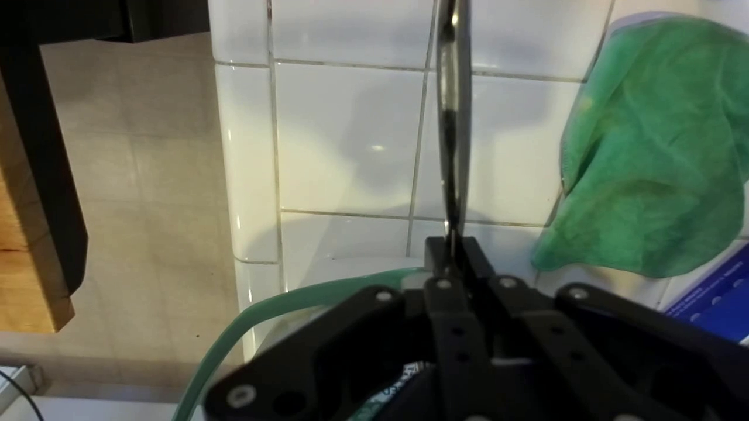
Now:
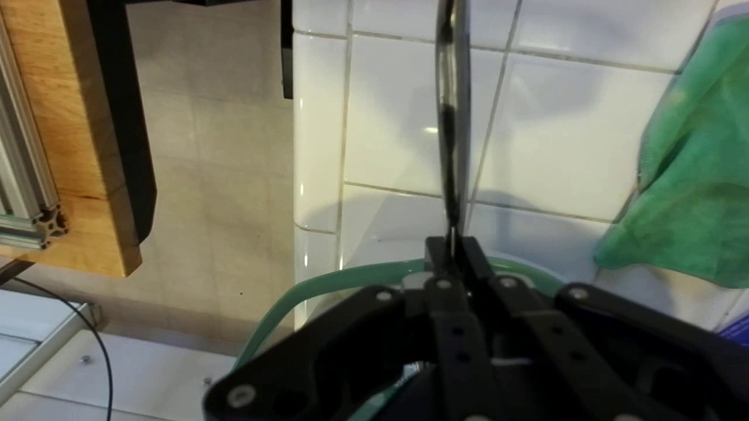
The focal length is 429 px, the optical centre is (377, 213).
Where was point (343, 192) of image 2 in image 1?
[281, 220]
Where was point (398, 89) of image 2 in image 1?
[326, 113]
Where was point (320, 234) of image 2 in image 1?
[262, 266]
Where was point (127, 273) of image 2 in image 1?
[58, 328]
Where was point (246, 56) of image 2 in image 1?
[184, 91]
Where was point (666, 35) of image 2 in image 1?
[569, 48]
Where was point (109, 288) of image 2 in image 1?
[49, 346]
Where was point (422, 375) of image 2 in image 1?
on the gripper
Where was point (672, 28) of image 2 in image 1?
[574, 41]
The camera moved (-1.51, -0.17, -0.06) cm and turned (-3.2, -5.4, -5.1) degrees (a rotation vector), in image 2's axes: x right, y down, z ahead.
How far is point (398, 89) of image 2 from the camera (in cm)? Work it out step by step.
In image 1: (326, 113)
Lens distortion: small
Corrected for the turn = (326, 113) rotated by (3.2, 5.4, 5.1) degrees = (376, 86)
Disparity in x = 376 − 398 = -22 px
Pixels from centre = 376 − 377 = -1 px
Depth = (focal length × move right − pixels from centre × move ahead) ÷ disparity = (429 × (-1.51) − (-1) × (-0.06)) ÷ (-22) = (-647.79 − 0.06) ÷ (-22) = -647.85 ÷ (-22) = 29.4 cm
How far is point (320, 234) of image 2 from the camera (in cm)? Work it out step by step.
In image 1: (262, 266)
Lens distortion: small
Corrected for the turn = (262, 266) rotated by (3.2, 5.4, 5.1) degrees = (302, 233)
Disparity in x = 302 − 320 = -18 px
Pixels from centre = 302 − 377 = -75 px
Depth = (focal length × move right − pixels from centre × move ahead) ÷ disparity = (429 × (-1.51) − (-75) × (-0.06)) ÷ (-18) = (-647.79 − 4.5) ÷ (-18) = -652.29 ÷ (-18) = 36.2 cm
